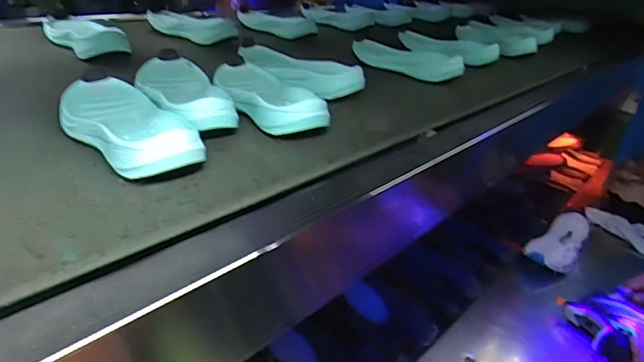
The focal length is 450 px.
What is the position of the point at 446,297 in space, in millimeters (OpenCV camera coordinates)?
(272, 255, 980)

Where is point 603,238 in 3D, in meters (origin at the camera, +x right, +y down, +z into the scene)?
(0.739, 0.151, 1.178)

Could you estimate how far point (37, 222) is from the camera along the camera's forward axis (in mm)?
305

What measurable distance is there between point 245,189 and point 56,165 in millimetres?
161

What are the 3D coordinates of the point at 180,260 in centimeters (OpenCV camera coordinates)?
(-9.0, 5.1, 28.7)

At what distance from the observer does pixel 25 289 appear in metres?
0.26

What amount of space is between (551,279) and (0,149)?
1035 mm

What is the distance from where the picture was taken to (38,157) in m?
0.39

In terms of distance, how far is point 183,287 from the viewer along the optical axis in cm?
26.3

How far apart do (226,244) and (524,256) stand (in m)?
0.96

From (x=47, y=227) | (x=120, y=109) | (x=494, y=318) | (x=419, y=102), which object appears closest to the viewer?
(x=47, y=227)

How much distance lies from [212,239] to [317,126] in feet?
0.70

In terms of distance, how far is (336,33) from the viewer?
894mm

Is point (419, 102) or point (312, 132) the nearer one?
point (312, 132)

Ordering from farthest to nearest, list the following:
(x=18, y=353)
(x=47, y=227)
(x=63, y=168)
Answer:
(x=63, y=168) → (x=47, y=227) → (x=18, y=353)

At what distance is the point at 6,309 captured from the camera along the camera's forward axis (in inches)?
9.47

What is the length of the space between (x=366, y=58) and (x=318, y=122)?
0.38 m

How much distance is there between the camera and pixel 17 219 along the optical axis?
0.31 meters

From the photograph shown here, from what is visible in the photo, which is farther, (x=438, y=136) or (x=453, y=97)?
(x=453, y=97)

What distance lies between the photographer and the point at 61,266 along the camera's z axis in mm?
275

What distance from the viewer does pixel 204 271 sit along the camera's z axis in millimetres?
276

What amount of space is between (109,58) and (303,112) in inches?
14.71

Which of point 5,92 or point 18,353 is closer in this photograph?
point 18,353
